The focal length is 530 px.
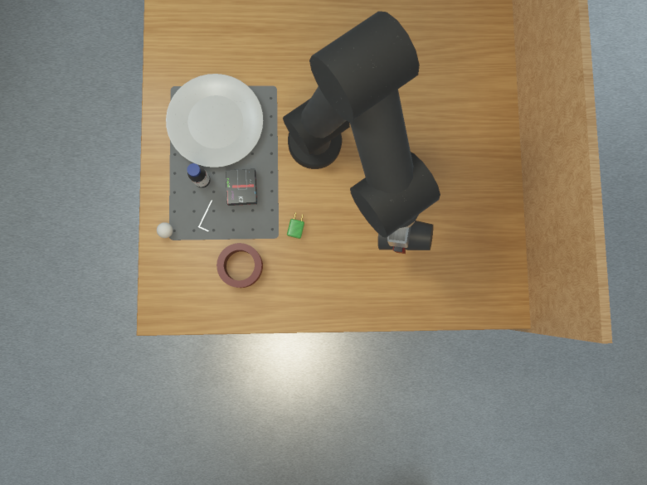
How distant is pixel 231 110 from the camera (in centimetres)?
139.0

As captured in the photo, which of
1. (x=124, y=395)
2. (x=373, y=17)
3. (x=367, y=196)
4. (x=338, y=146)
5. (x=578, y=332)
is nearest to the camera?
(x=373, y=17)

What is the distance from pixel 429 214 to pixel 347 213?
0.214 m

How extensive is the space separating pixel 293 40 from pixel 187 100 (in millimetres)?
328

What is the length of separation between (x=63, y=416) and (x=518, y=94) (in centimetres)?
190.7

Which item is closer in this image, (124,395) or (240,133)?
(240,133)

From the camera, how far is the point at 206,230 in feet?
4.446

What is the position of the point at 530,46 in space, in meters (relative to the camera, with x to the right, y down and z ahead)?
(0.529, -0.503, 1.348)

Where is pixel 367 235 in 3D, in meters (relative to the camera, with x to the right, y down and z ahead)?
(0.116, -0.018, 1.374)

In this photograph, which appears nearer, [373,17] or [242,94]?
[373,17]

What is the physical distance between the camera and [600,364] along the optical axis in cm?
207.1

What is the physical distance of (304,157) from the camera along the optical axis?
4.442 ft

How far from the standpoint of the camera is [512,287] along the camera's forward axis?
1.375 meters

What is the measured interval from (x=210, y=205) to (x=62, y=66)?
122.3cm

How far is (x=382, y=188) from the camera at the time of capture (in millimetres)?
868

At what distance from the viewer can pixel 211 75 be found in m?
1.384

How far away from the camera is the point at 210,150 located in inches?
54.12
